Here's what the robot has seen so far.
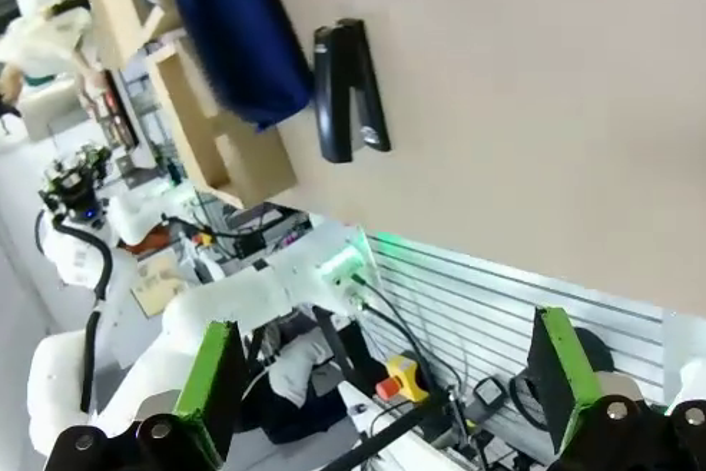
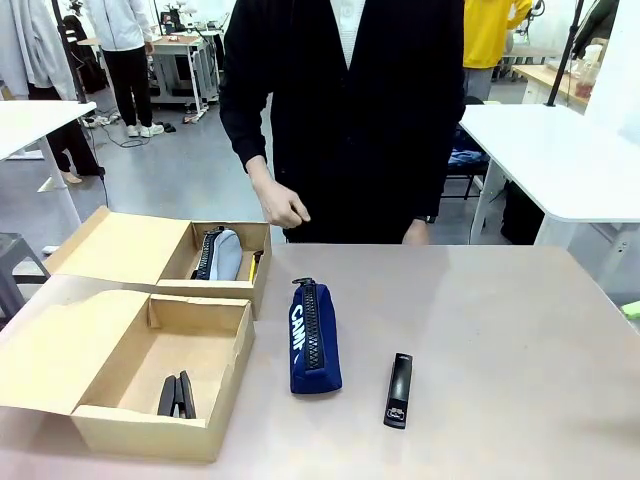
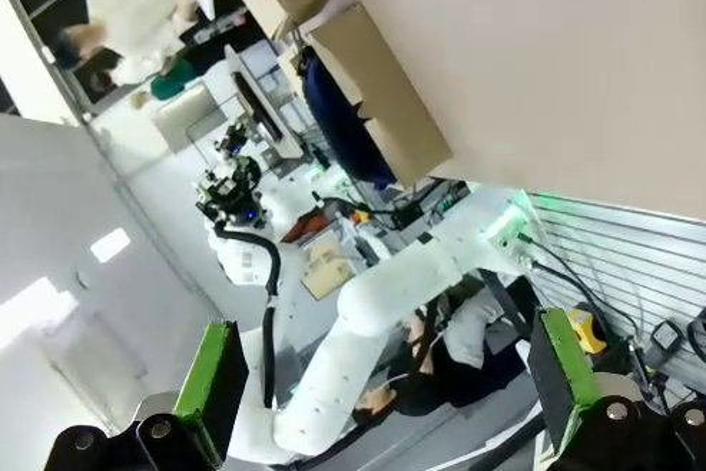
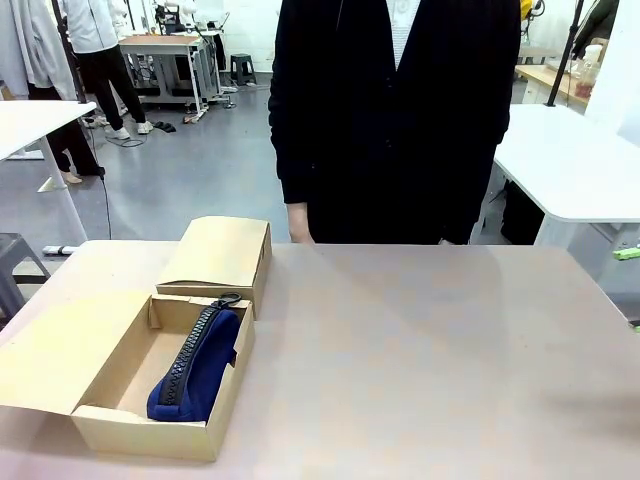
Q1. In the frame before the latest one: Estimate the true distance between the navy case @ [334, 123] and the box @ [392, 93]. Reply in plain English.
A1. The distance from the navy case @ [334, 123] to the box @ [392, 93] is 0.088 m.

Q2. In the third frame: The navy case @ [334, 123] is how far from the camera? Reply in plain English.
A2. Along the camera's viewing axis, the navy case @ [334, 123] is 0.686 m out.

